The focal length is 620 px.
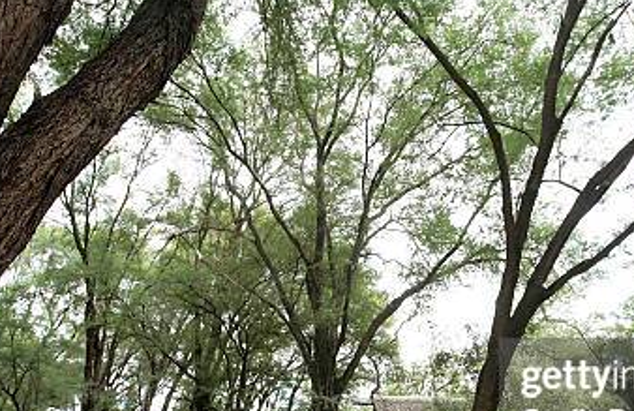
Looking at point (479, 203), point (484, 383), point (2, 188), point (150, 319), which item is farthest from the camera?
point (150, 319)

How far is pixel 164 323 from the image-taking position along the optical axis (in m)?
17.2

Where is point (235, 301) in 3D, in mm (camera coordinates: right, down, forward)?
(-1964, 2382, 15366)

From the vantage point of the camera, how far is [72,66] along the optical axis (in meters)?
6.54

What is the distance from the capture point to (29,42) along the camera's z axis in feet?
9.27

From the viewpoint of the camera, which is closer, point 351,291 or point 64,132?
point 64,132

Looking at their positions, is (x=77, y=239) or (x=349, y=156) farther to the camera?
(x=77, y=239)

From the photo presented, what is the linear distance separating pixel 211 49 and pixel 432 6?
4.63 meters

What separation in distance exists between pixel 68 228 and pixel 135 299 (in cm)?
496

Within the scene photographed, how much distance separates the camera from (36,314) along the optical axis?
22853 mm

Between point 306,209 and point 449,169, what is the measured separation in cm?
360

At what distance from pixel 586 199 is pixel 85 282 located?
1548 centimetres

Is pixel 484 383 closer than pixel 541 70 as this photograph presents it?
Yes

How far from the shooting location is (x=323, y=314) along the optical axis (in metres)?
13.2

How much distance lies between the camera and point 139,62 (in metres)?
3.02

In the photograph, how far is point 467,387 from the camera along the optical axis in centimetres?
1444

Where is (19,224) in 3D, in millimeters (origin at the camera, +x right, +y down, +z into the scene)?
(-1094, 81, 2465)

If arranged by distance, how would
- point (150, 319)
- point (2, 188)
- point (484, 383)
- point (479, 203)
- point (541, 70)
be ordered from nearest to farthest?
point (2, 188)
point (484, 383)
point (541, 70)
point (479, 203)
point (150, 319)

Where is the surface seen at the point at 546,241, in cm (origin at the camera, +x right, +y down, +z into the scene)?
(449, 69, 1157)

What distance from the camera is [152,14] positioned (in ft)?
10.7

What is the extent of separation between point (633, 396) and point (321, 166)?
8.74 meters

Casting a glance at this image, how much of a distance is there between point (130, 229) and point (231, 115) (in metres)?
9.75

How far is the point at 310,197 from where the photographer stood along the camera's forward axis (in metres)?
14.7
